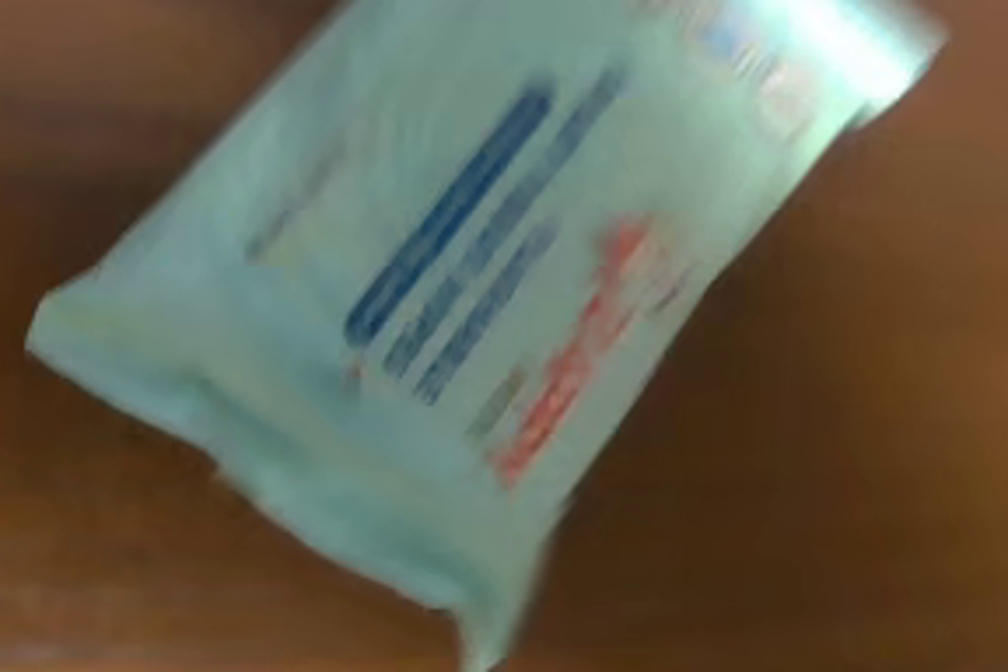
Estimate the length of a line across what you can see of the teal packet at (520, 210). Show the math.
True size ≈ 7.5 cm
Edges: (303, 49), (677, 327)
Apparent size = sqrt((677 - 303)^2 + (327 - 49)^2) = 466 px
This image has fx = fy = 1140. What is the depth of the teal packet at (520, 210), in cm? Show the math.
Distance = focal length * true size / apparent size = 1140 * 7.5 / 466 = 18.3 cm
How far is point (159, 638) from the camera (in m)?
0.17
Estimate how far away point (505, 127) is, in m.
0.18
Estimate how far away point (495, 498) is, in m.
0.18
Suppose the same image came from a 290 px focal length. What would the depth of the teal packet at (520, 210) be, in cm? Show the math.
Distance = focal length * true size / apparent size = 290 * 7.5 / 466 = 4.7 cm
